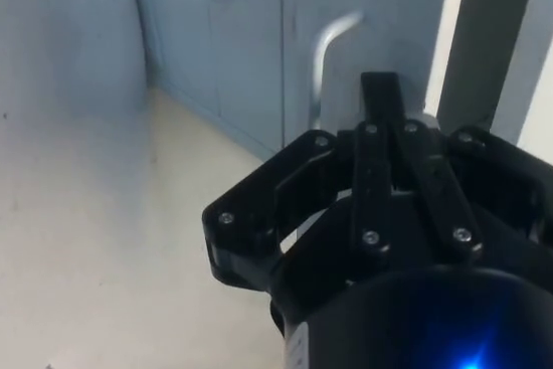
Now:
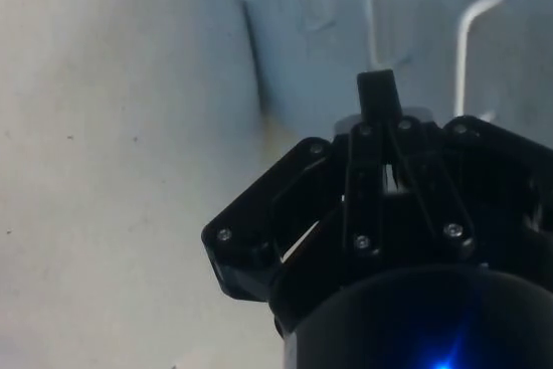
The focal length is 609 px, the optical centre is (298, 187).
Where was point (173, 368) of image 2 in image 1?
[48, 367]
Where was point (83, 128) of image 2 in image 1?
out of view
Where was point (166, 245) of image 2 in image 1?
[40, 234]
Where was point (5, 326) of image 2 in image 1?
out of view
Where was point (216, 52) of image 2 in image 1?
[99, 18]
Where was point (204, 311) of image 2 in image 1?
[82, 302]
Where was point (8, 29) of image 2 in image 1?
out of view
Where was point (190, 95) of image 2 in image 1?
[69, 64]
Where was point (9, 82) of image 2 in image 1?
out of view
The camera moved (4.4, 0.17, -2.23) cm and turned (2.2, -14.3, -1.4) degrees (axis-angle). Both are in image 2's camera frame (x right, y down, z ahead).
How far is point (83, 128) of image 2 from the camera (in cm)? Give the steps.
Same point in image 1: out of view, so can't triangulate
Depth by eye ~ 50.8 cm
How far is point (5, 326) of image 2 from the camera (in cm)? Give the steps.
Same point in image 1: out of view, so can't triangulate
Depth by eye ~ 56.1 cm
